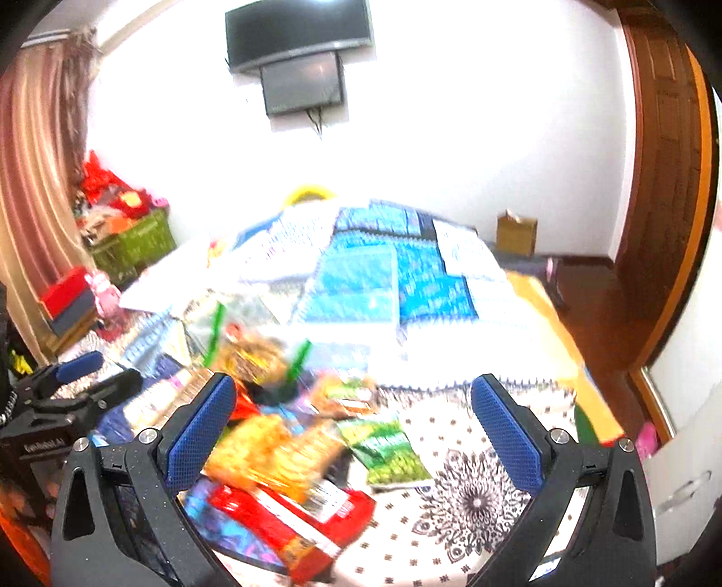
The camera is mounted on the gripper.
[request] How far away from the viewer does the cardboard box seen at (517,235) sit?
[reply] 1.138 m
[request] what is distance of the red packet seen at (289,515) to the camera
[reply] 0.147 m
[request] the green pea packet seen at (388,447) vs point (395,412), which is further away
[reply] point (395,412)
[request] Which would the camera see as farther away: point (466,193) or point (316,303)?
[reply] point (466,193)
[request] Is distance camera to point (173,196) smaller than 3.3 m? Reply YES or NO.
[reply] YES
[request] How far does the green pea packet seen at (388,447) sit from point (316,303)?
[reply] 0.269 m
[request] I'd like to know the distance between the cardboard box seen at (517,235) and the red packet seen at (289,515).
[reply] 1.366 m
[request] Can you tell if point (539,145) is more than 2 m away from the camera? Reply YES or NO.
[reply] NO
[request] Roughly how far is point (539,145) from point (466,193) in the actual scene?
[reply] 0.547 m
